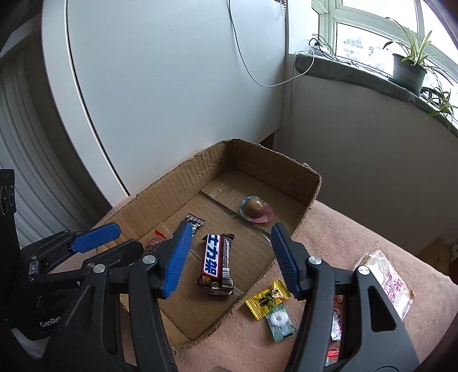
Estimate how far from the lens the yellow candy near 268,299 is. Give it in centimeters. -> 15.7 centimeters.
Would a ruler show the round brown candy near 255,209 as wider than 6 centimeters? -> no
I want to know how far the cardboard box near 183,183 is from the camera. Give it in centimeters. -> Approximately 25.6 centimeters.
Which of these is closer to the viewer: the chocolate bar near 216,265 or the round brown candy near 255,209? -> It's the chocolate bar.
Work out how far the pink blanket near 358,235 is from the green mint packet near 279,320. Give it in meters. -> 0.170 meters or so.
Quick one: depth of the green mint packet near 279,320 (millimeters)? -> I'd say 139 millimeters.
